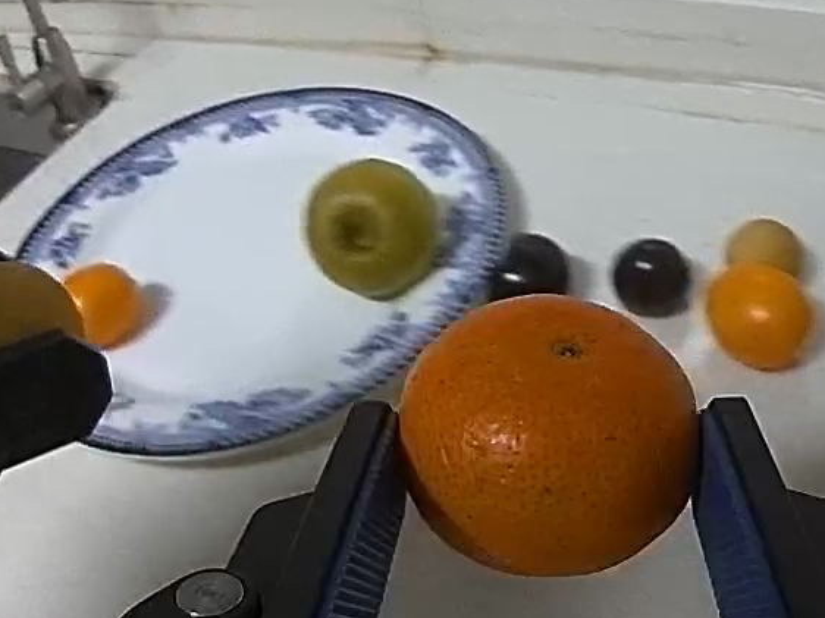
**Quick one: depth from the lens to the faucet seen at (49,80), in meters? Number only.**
0.48

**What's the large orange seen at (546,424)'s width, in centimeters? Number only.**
4

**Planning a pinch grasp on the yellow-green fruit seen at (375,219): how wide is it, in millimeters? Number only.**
47

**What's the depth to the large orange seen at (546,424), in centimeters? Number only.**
11

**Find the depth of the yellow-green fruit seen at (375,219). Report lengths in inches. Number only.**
12

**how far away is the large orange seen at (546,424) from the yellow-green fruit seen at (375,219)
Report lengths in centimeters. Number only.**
21

